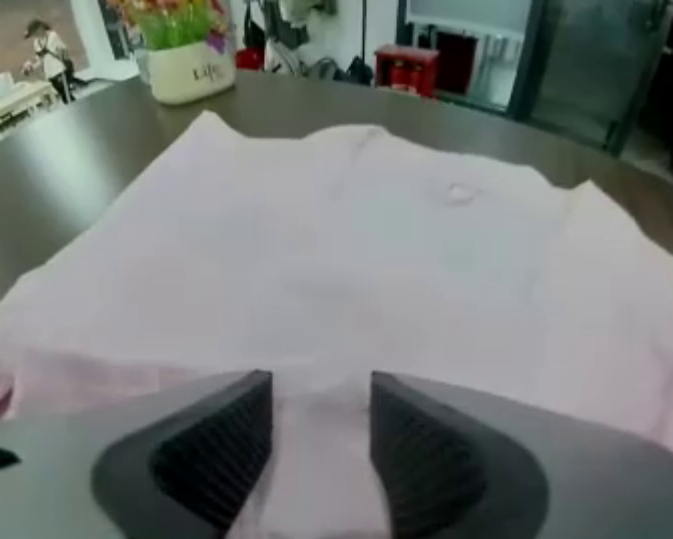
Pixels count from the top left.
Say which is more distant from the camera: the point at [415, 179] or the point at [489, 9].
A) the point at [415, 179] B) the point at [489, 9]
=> B)
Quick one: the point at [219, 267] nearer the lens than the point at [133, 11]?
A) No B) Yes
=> B)
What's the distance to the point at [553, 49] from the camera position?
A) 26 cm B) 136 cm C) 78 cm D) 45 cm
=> B)
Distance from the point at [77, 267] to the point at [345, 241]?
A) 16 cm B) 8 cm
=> A)
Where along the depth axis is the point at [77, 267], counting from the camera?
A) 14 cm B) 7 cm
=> A)
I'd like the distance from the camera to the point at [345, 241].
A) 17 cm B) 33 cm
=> A)
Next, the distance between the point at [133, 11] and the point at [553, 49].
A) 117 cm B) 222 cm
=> B)
